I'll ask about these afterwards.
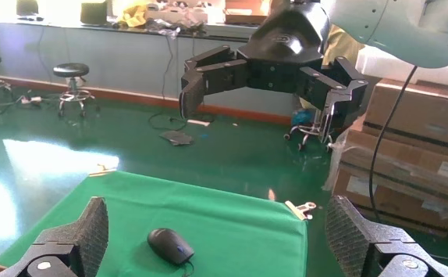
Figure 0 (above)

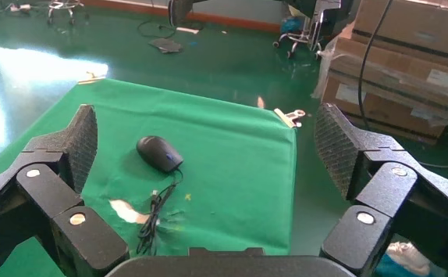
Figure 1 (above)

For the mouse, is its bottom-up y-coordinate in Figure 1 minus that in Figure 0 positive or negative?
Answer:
Positive.
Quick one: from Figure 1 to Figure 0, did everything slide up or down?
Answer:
Down.
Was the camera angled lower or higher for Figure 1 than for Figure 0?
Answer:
Lower.
